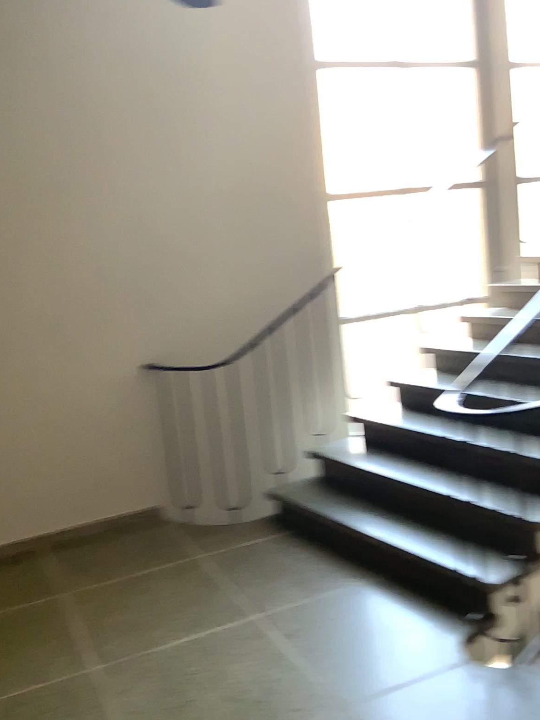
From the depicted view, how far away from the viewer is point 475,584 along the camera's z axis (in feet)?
8.85

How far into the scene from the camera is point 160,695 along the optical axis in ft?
8.55

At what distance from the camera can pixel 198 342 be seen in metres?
4.43

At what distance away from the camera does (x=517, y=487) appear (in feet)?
11.2

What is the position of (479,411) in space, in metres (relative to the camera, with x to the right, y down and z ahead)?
(1.11, 0.27, 3.92)

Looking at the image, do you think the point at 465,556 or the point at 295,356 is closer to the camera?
the point at 465,556

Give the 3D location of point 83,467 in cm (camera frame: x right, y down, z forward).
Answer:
(-106, 61, 421)

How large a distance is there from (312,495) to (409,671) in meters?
1.73

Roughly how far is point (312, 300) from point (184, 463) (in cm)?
131

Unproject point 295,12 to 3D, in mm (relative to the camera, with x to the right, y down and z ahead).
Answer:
(155, -2121, 4479)

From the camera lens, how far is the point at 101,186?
161 inches

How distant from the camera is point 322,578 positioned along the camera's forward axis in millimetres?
3415

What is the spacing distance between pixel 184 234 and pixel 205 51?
3.51 feet

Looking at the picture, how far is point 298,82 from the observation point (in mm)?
4543

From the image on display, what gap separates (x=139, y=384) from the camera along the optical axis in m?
4.31

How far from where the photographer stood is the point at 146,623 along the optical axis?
312 centimetres

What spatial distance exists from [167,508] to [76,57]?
259 cm

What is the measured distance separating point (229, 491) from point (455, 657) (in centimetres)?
199

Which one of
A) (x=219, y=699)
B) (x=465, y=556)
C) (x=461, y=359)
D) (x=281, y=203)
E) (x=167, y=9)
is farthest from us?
(x=461, y=359)

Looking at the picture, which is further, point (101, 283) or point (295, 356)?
point (295, 356)

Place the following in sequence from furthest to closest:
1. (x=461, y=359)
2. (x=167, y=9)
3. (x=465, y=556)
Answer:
(x=461, y=359)
(x=167, y=9)
(x=465, y=556)

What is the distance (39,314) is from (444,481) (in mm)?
2301

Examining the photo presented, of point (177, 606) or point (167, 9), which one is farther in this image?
point (167, 9)
